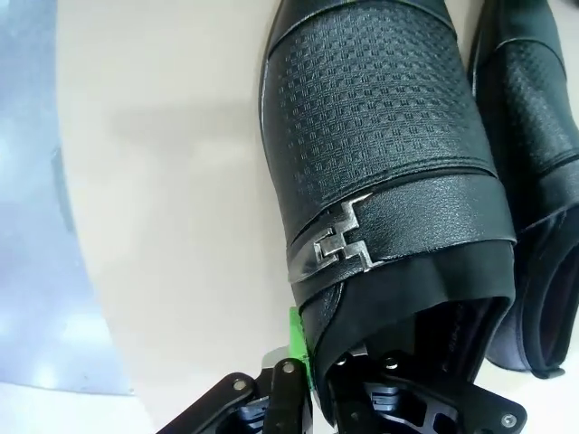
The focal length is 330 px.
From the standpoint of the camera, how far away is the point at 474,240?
86mm

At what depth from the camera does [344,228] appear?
0.095 meters

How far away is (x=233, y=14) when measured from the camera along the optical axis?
138 millimetres

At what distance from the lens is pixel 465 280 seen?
8.6 centimetres

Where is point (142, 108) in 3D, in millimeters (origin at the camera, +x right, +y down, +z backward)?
(-80, -65, -147)

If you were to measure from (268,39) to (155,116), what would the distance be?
7.0 centimetres

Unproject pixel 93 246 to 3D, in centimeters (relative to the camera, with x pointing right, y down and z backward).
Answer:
(-12.0, 0.7, -16.8)

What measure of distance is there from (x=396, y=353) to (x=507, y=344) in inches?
4.56

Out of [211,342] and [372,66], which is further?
[211,342]

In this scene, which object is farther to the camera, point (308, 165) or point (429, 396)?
point (308, 165)

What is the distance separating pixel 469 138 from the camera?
3.81 inches

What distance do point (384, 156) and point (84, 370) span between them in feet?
5.087

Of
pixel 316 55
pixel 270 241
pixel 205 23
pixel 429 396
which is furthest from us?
pixel 270 241

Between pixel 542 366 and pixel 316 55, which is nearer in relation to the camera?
pixel 316 55

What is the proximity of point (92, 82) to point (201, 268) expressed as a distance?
0.403 feet

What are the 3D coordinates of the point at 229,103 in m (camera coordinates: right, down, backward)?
(-0.034, -0.067, -0.156)

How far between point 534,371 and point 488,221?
0.472 ft

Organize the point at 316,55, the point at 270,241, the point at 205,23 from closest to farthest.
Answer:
the point at 316,55, the point at 205,23, the point at 270,241

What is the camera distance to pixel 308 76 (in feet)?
0.348

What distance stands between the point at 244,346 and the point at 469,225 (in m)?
0.171

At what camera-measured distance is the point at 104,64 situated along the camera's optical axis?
0.440ft

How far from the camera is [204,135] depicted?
159 mm

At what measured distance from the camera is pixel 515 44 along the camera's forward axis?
13.5cm
